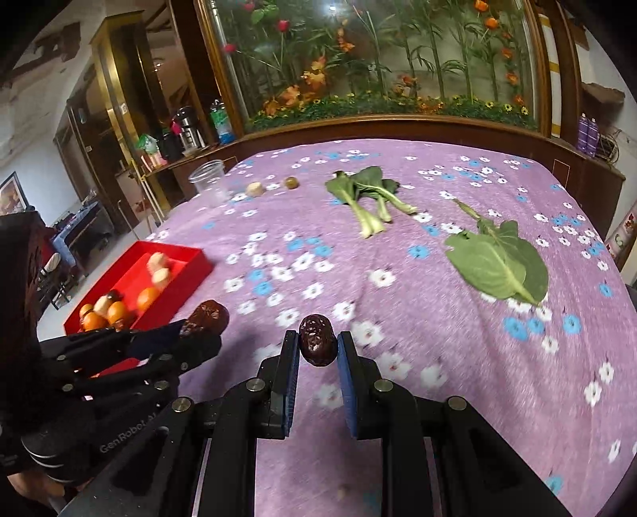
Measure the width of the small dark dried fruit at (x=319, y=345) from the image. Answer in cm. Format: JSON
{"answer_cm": 1.8}

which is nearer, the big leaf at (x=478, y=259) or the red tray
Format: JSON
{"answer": "big leaf"}

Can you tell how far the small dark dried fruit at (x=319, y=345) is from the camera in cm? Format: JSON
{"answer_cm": 11.3}

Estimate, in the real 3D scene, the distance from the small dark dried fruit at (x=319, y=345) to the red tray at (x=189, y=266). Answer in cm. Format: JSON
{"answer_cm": 22.7}

